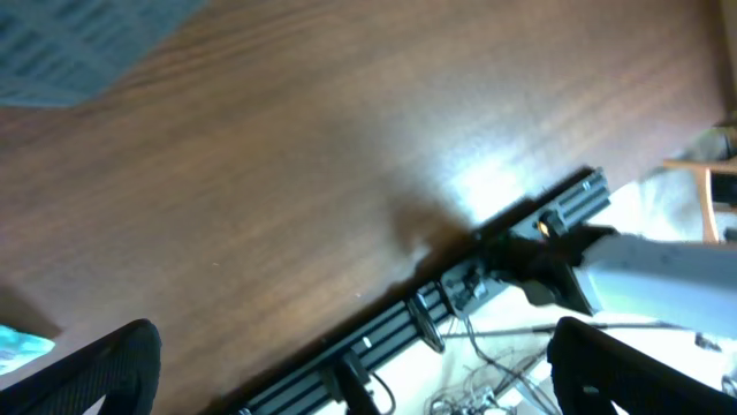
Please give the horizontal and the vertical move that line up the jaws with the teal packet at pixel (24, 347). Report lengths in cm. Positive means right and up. (-30.4, -18.2)
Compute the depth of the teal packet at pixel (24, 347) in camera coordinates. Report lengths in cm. 32.8
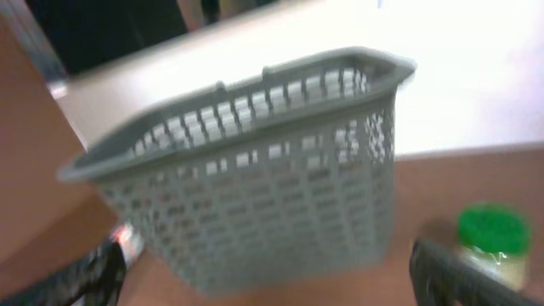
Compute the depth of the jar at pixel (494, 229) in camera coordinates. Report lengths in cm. 31.5
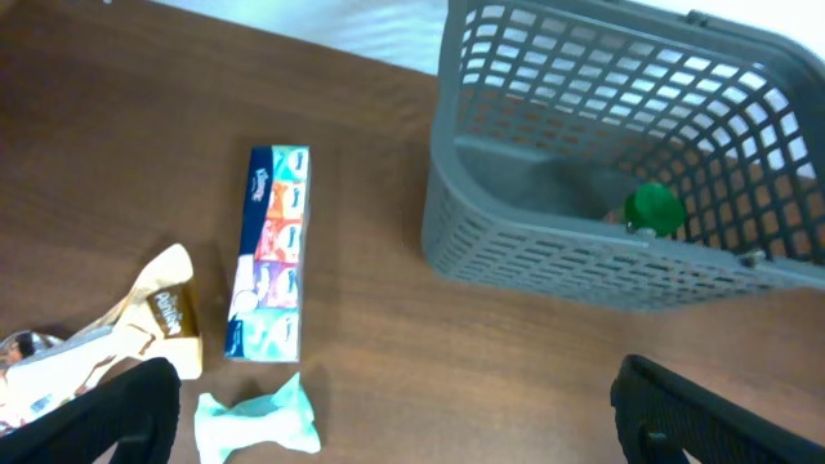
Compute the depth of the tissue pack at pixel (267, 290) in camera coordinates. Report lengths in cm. 46.3
